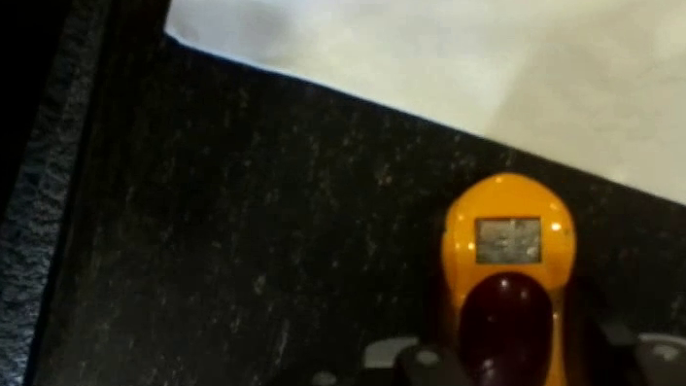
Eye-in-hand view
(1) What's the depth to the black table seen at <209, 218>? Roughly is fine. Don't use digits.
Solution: One hundred seventy-two millimetres
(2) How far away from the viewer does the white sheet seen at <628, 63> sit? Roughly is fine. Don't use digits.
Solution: One hundred sixty-two millimetres
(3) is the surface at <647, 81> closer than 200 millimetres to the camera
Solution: Yes
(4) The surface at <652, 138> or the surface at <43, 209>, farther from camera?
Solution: The surface at <43, 209>
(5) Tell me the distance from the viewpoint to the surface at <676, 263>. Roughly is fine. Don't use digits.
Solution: One hundred seventy-one millimetres
